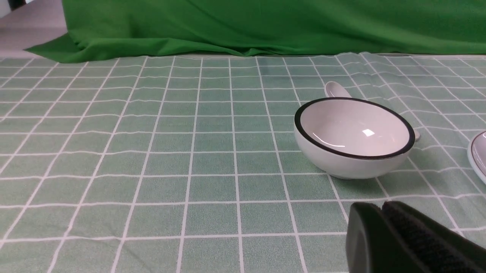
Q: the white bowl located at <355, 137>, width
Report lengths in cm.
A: roughly 11.0 cm
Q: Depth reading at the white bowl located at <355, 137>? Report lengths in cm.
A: roughly 36.4 cm
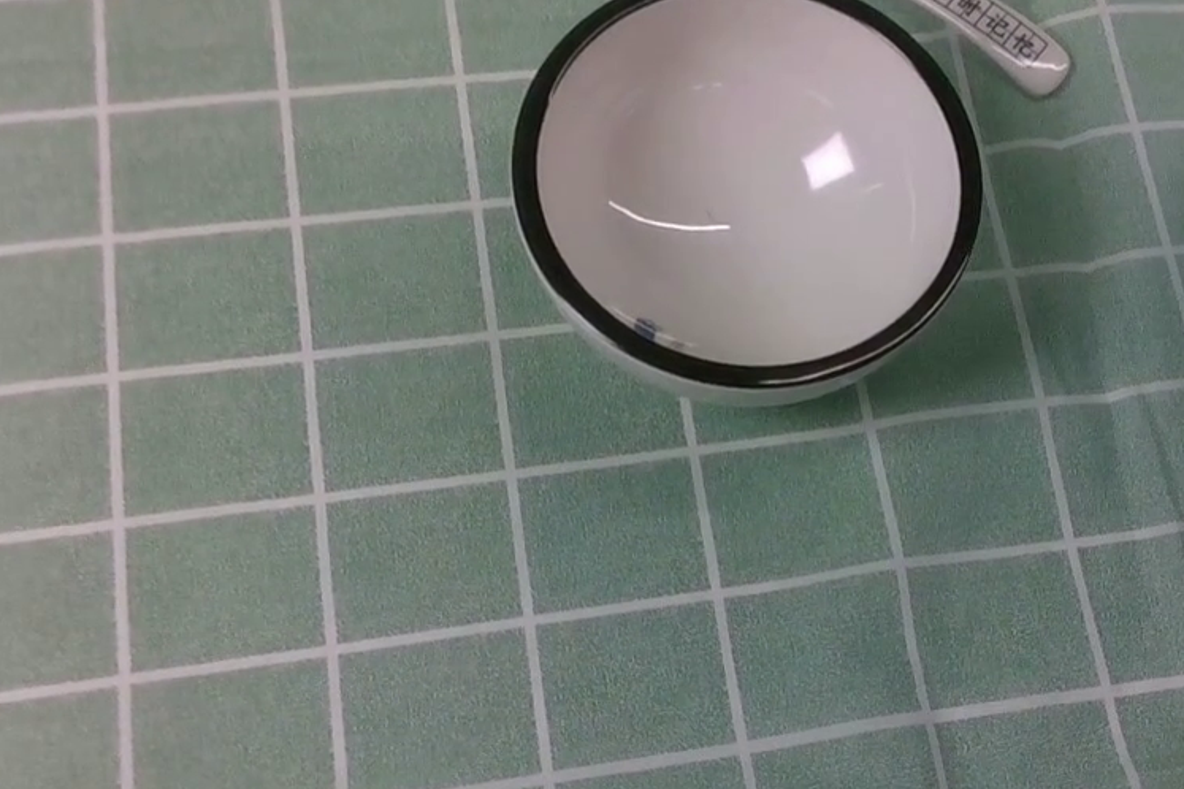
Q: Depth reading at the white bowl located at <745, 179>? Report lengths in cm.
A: roughly 37.2 cm
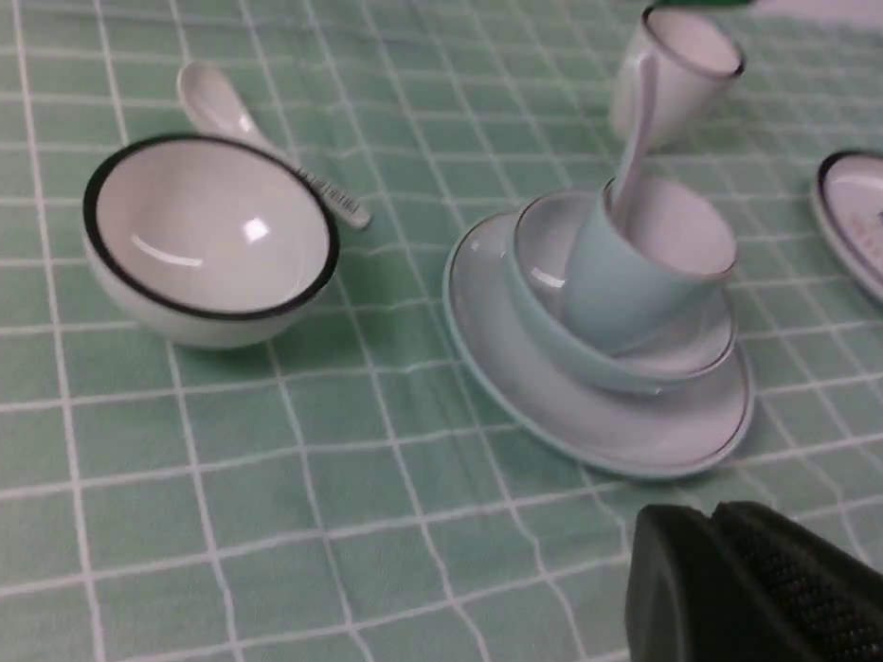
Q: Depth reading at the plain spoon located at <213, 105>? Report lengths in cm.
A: roughly 48.7 cm
